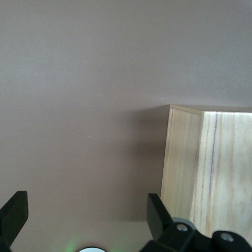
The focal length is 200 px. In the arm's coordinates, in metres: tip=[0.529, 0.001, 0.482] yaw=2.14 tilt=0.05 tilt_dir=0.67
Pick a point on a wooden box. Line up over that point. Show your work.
Wooden box: at (214, 173)
Spot straight below the gripper: (96, 126)
Gap right in the picture: about 0.268 m
Gap up in the picture: about -0.088 m
Picture right, in the arm's axes = (cos(yaw), sin(yaw)) = (cos(2.14), sin(2.14)) = (-0.539, 0.842)
Picture up, in the arm's axes = (-sin(yaw), cos(yaw)) = (-0.842, -0.539)
Move = gap right * picture right + gap up * picture up = 0.268 * (-0.539, 0.842) + (-0.088) * (-0.842, -0.539) = (-0.070, 0.273) m
Goal = tip + move = (0.529, 0.001) + (-0.070, 0.273) = (0.459, 0.274) m
Length of the move = sqrt((-0.070)^2 + 0.273^2) = 0.282 m
Already lined up (within 0.02 m)? 0.282 >= 0.02, so no
